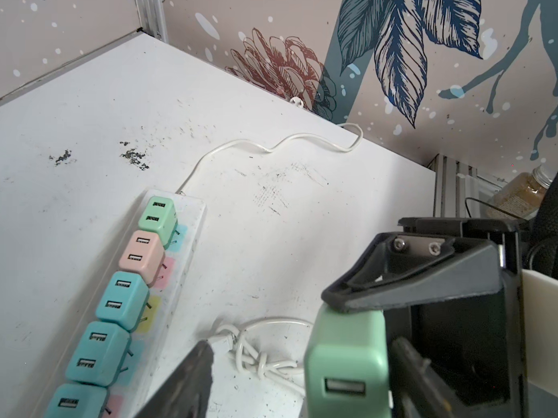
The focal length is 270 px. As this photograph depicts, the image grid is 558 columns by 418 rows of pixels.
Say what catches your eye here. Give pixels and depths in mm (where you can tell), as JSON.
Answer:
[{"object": "power strip", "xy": [193, 220], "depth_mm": 361}, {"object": "knotted white cord", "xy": [258, 353]}]

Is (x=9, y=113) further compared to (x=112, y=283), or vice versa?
(x=9, y=113)

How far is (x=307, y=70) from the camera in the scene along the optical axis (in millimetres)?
570

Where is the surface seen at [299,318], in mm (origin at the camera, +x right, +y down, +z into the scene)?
(28, 129, 348)

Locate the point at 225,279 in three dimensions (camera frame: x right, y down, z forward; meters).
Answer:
(-0.067, 0.085, 0.359)

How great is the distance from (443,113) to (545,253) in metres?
0.435

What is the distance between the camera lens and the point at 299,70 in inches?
22.76

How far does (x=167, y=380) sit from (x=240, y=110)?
512mm

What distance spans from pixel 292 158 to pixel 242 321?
0.272 m

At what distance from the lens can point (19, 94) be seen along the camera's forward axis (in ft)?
1.561

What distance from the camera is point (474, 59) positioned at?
1.373ft

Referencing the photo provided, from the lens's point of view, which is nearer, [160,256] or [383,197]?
[160,256]

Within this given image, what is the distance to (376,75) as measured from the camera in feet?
1.673

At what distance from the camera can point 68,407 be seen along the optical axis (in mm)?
217

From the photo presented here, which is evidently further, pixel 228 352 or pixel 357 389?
pixel 228 352

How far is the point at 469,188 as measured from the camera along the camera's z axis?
52.9 centimetres

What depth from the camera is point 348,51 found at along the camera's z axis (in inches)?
19.68

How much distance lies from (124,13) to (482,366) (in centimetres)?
80.0
